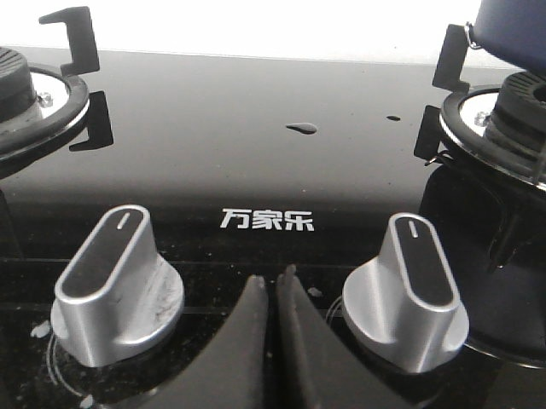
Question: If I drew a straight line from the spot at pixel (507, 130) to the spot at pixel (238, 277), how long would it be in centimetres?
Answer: 21.6 centimeters

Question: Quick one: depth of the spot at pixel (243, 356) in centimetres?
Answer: 7.5 centimeters

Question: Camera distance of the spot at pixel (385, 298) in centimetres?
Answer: 13.9 centimeters

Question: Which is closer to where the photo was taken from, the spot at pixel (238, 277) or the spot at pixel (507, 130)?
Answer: The spot at pixel (238, 277)

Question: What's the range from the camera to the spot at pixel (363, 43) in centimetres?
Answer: 52.4 centimeters

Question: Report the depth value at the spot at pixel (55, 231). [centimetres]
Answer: 20.1 centimeters

